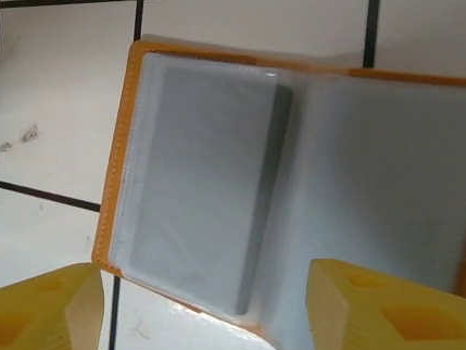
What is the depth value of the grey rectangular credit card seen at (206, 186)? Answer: 16.4 centimeters
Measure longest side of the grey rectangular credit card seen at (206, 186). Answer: 9.5 centimeters
